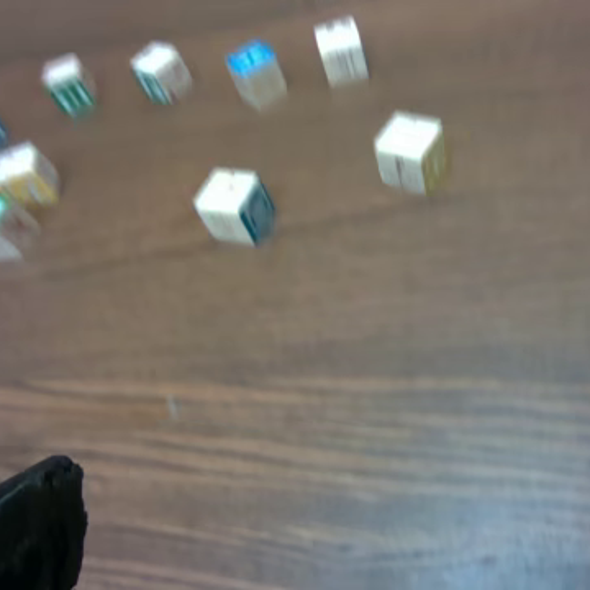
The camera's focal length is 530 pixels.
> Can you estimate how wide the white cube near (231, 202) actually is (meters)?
about 0.045 m
